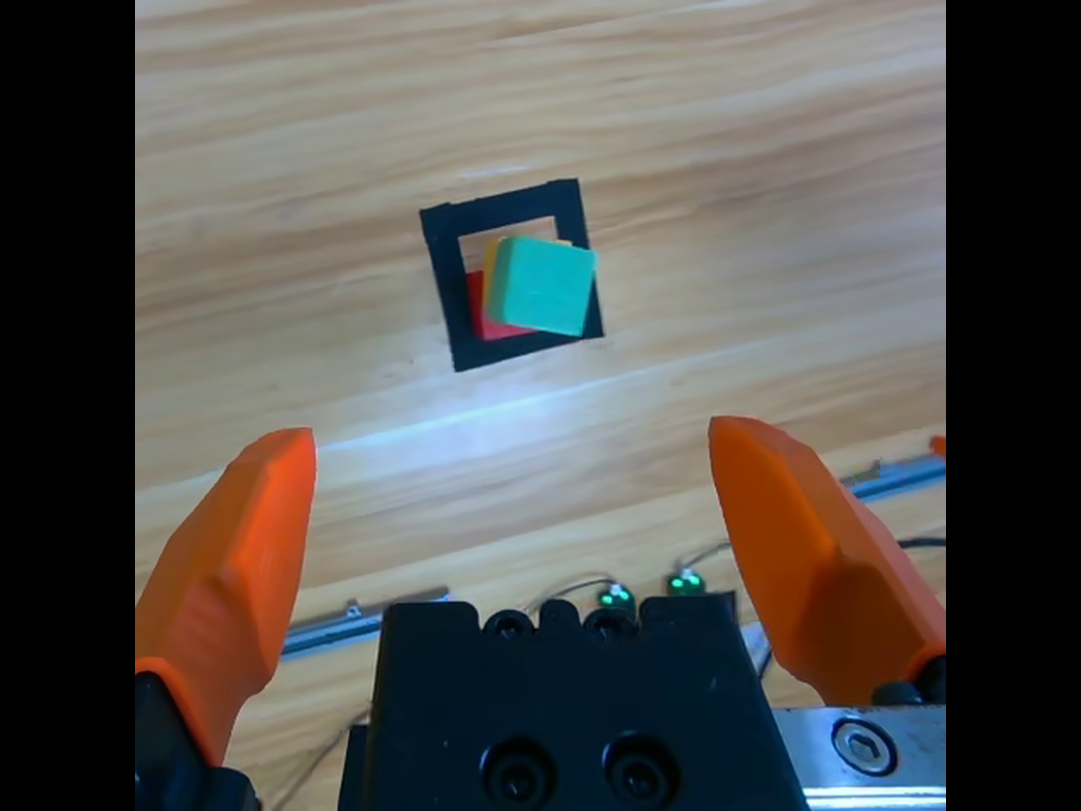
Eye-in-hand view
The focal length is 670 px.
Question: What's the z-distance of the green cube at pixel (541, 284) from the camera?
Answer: about 34.1 cm

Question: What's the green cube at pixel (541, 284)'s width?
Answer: about 6.1 cm

